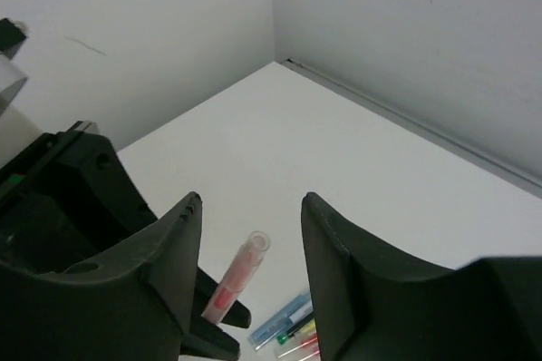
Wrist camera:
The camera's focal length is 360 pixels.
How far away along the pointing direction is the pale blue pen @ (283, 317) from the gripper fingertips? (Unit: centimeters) 4.7 centimeters
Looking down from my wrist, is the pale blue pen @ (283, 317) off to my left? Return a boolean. false
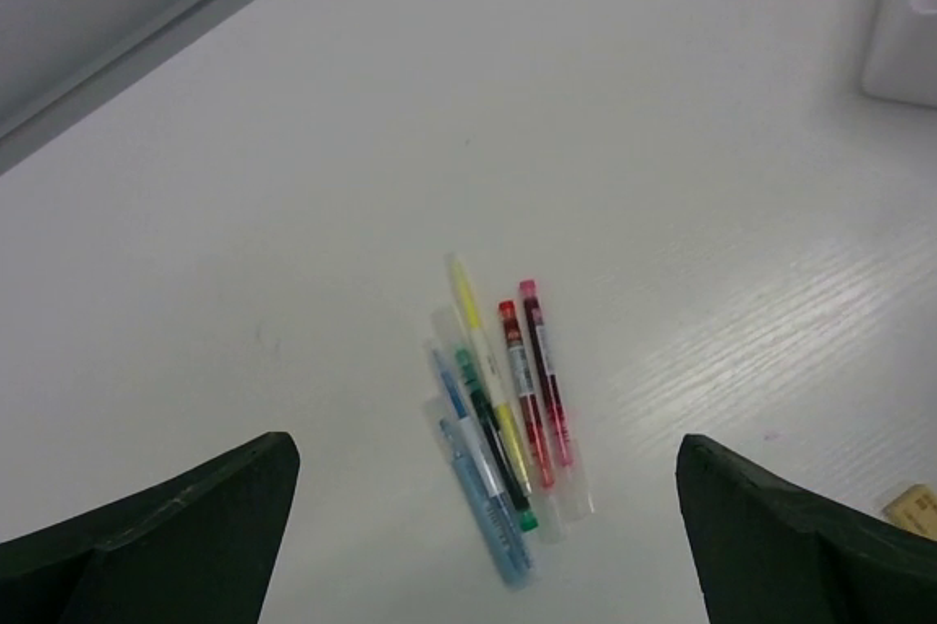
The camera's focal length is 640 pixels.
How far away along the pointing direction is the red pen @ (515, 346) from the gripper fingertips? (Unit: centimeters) 16.5 centimeters
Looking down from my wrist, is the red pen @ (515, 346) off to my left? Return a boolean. false
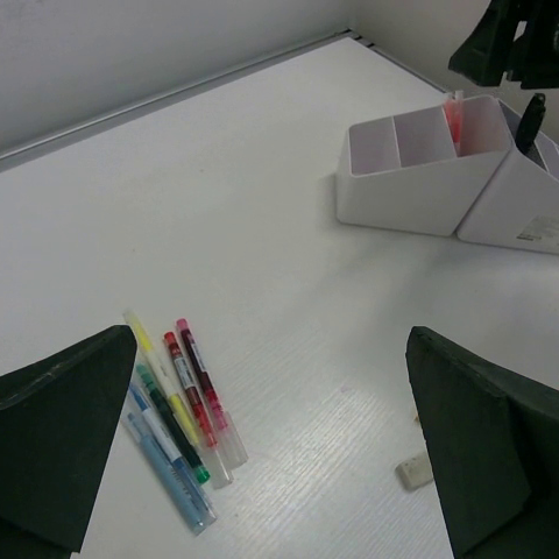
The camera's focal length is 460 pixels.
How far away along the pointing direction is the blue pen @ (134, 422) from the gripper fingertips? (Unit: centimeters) 6.4 centimeters
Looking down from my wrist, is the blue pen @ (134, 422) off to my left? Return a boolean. true
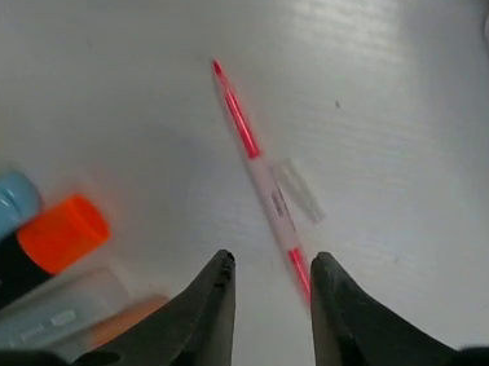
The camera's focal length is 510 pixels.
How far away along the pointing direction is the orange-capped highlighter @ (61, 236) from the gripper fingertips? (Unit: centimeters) 5.1 centimeters
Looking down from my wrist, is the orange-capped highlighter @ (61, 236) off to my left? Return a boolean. true
